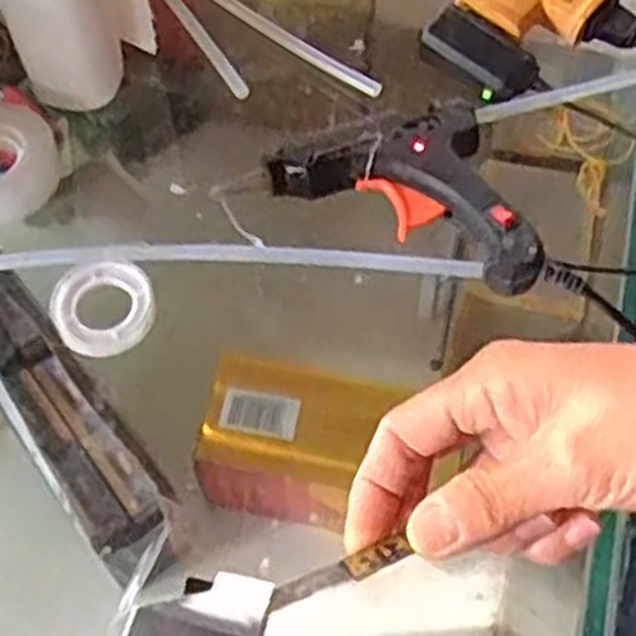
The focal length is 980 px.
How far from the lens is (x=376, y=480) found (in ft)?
1.086

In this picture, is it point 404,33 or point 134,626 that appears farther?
point 404,33

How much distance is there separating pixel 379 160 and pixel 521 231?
0.073 m

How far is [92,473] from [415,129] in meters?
0.261

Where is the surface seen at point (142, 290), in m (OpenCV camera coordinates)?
(-0.074, -0.012, 0.414)

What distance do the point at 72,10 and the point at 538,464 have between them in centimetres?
27.2

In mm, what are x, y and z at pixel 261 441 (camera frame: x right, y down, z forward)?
(-31, 66, 534)

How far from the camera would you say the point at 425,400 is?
32.5 cm

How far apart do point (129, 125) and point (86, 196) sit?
0.063 m

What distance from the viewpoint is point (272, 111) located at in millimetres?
745

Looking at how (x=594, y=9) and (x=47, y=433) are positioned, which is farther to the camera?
(x=47, y=433)

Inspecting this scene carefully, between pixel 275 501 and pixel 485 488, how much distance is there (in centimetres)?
28.0

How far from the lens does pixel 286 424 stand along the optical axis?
21.32 inches

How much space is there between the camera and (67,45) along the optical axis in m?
0.429

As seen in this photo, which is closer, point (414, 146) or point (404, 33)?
point (414, 146)

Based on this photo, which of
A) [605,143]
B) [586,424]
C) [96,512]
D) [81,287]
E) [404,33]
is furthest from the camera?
[404,33]

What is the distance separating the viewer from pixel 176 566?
58.8cm

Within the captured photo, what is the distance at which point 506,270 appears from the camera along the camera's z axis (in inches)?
15.52

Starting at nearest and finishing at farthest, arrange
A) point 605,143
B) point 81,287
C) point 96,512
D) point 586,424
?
point 586,424, point 81,287, point 605,143, point 96,512

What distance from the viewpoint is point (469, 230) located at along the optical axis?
1.339 ft

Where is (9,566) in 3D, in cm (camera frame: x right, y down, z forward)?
(-19.0, 15.3, 61.7)

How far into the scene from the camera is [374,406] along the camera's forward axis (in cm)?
54.9

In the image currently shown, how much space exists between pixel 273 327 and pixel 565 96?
273mm
